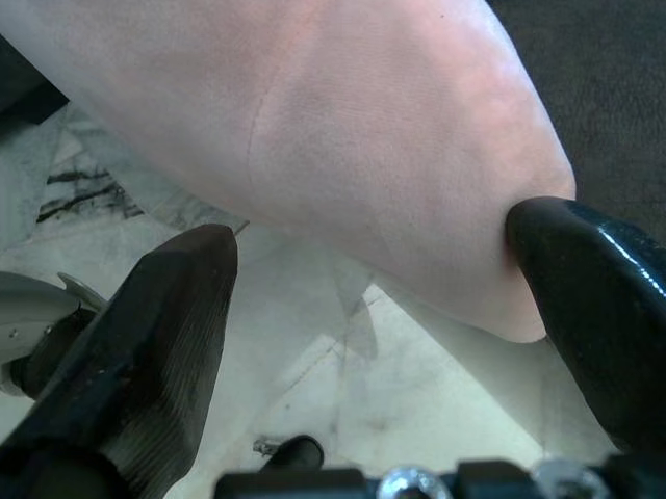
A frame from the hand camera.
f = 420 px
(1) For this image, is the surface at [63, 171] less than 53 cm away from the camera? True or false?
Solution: false
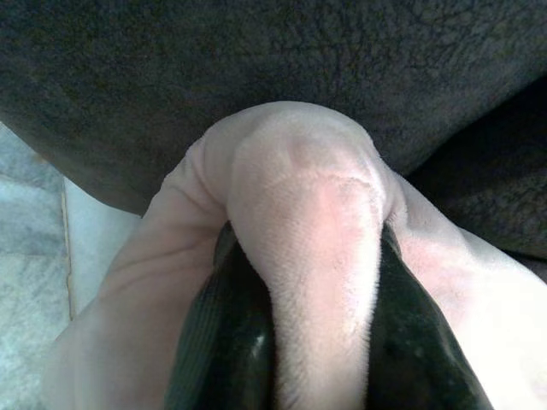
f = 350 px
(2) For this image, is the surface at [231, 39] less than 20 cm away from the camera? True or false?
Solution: true
